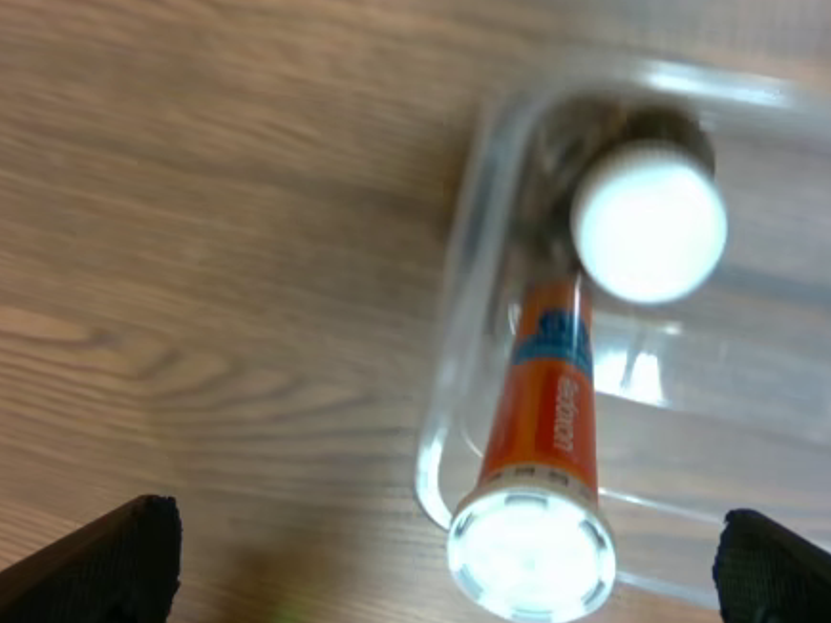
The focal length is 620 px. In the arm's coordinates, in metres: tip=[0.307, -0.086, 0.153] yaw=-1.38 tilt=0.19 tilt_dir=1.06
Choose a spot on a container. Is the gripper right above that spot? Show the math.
Container: pixel (822, 394)
Going straight down, the gripper lands at: (502, 264)
Error right in the image ≈ 0.129 m
Error up in the image ≈ -0.047 m
Image right, in the arm's axes = (cos(yaw), sin(yaw)) = (cos(-1.38), sin(-1.38)) = (0.190, -0.982)
Image up, in the arm's axes = (-sin(yaw), cos(yaw)) = (0.982, 0.190)
Move = error right × image right + error up × image up = 0.129 × (0.190, -0.982) + (-0.047) × (0.982, 0.190) = (-0.022, -0.136) m
Goal = tip + move = (0.307, -0.086) + (-0.022, -0.136) = (0.285, -0.222) m
Length of the move = √((-0.022)² + (-0.136)²) = 0.138 m
Lined up (within 0.02 m)? 0.138 ≥ 0.02, so no
